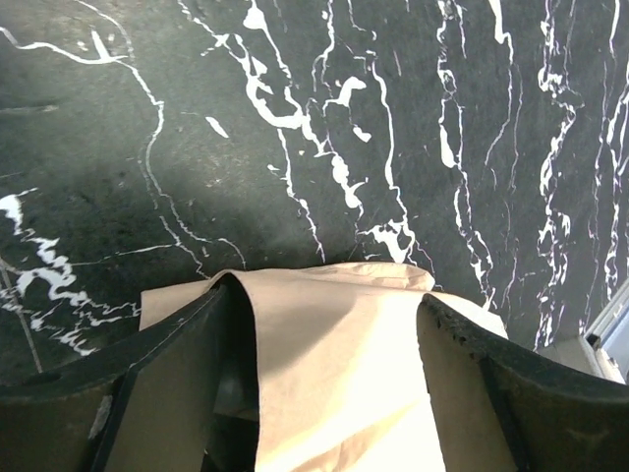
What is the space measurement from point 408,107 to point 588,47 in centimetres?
18.4

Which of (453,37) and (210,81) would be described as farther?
(453,37)

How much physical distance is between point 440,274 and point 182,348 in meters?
0.201

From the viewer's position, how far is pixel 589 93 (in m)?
0.312

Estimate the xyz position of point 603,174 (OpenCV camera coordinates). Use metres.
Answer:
(0.262, -0.056, 0.374)

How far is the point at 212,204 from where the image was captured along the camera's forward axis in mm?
159

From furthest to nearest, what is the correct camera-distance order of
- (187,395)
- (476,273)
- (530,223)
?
1. (530,223)
2. (476,273)
3. (187,395)

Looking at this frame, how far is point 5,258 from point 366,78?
0.482ft

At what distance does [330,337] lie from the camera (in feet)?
0.491

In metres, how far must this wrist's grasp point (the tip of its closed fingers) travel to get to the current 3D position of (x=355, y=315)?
0.017

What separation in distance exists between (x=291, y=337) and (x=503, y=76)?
0.199m

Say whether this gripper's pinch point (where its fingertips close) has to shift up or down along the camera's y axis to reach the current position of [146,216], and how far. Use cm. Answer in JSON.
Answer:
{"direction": "up", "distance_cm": 2.6}

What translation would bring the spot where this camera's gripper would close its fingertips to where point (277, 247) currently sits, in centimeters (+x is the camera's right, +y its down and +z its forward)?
(-1.8, -1.4, 3.3)

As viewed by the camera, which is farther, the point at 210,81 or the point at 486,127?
the point at 486,127

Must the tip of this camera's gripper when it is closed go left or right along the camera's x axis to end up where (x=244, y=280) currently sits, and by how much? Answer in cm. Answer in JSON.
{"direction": "left", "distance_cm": 2.5}

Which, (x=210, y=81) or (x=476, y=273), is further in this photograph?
(x=476, y=273)

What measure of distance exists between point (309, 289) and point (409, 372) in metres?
0.061

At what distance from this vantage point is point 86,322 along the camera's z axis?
14.4cm

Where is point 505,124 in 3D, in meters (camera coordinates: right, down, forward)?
(0.118, -0.069, 0.257)

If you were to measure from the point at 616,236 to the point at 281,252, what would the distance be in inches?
17.01

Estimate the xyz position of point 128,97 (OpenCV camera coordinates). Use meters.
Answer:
(-0.057, -0.042, 0.132)

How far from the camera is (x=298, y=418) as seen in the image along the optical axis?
0.145 metres

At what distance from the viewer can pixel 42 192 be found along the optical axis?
12.6 cm

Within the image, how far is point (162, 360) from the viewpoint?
0.084 m

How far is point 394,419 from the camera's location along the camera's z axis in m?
0.174

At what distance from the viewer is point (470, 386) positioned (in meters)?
0.081

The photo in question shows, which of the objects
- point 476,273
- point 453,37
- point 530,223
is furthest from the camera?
point 530,223
